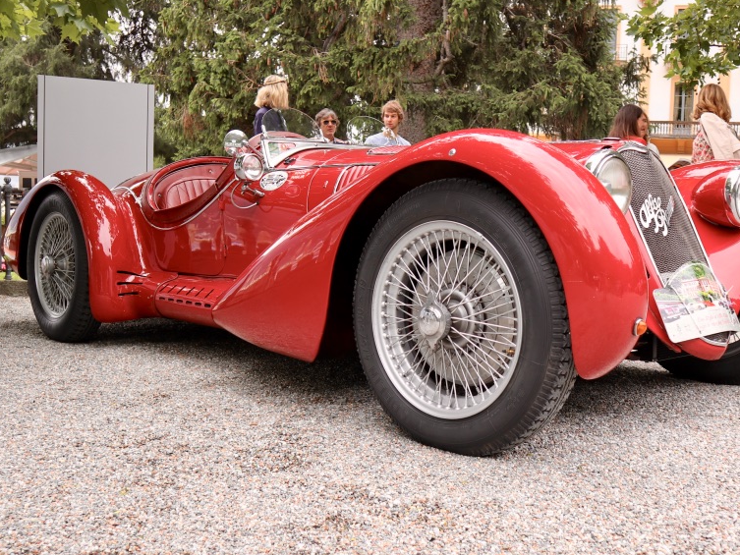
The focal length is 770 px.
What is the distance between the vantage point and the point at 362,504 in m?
2.14

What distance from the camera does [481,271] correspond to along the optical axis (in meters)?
2.59

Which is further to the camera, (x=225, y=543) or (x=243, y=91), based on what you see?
(x=243, y=91)

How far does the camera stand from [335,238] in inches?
115

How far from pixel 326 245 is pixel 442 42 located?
450 inches

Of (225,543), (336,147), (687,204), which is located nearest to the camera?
(225,543)

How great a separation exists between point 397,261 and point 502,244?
1.56ft

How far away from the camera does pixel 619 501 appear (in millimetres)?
2163

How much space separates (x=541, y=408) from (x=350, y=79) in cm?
1247

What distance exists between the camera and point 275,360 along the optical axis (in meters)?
4.22

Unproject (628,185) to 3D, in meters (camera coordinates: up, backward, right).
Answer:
(0.33, -2.68, 0.92)

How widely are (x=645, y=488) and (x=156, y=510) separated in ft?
4.65

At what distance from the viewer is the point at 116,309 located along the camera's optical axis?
175 inches

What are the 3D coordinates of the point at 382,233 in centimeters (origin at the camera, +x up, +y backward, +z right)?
(16, -277, 5)

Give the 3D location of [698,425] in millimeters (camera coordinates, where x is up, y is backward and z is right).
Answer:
(-582, -2930, 1288)

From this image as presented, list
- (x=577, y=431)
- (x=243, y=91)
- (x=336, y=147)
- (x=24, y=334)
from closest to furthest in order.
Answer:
(x=577, y=431), (x=336, y=147), (x=24, y=334), (x=243, y=91)

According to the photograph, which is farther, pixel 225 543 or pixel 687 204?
pixel 687 204

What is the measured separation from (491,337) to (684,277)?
846 millimetres

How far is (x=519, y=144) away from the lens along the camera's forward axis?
8.13 feet

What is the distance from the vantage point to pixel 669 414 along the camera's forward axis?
10.2 ft

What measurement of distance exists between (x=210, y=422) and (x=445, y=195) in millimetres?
1253

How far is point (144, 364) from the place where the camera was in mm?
4094

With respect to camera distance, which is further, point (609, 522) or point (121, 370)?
point (121, 370)
